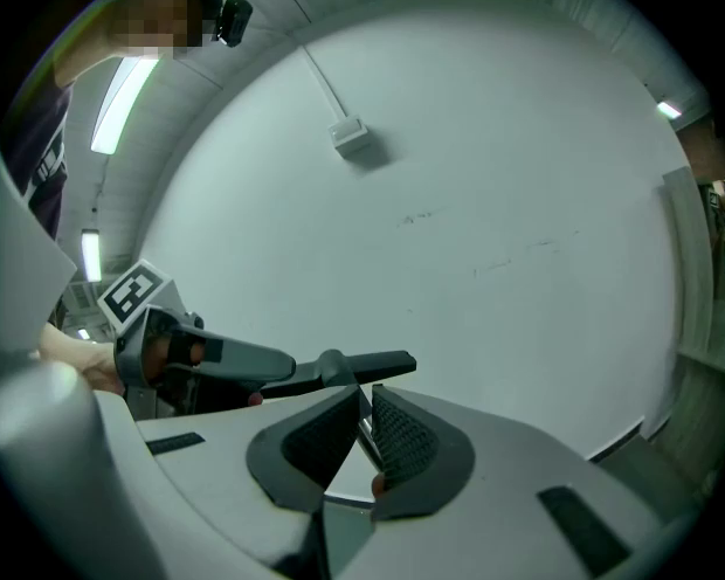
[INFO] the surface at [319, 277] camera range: 44.9cm.
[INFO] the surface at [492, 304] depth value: 32.8cm.
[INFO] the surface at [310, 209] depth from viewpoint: 43.9cm.
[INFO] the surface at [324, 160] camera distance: 41.3cm.
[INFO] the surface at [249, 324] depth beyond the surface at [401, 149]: 20.5cm.
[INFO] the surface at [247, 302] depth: 55.1cm.
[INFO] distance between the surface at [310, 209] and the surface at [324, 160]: 14.3cm.
